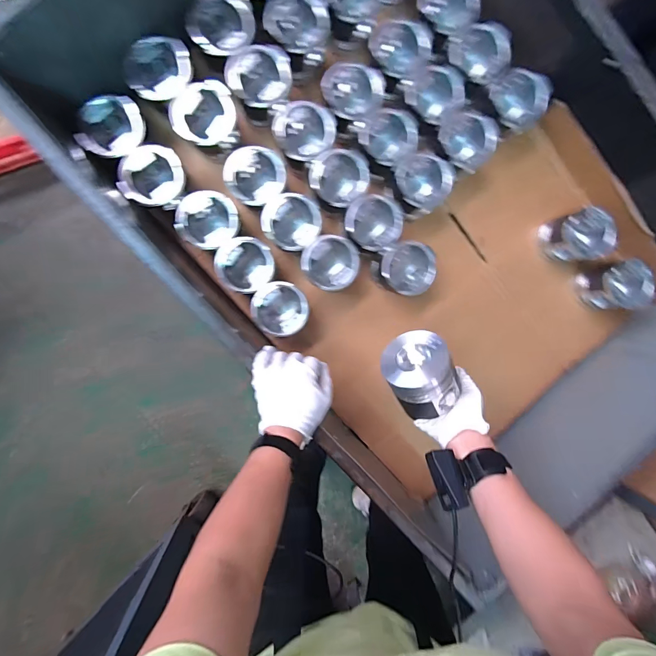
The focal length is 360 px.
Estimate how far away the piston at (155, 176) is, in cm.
63.4
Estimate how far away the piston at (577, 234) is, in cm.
73.4
